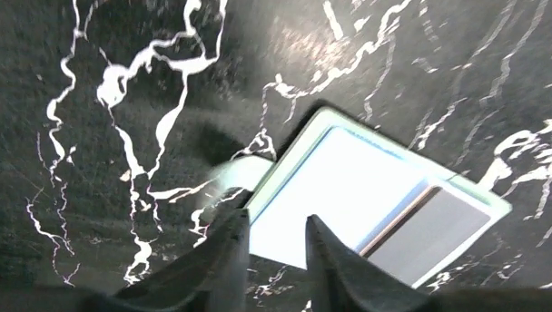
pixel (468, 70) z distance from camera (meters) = 0.192
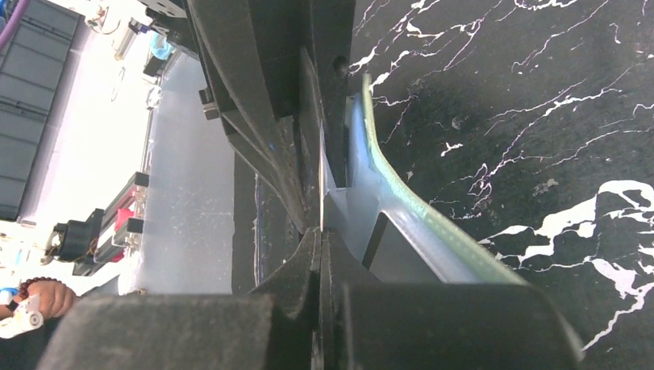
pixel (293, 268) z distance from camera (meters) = 0.094
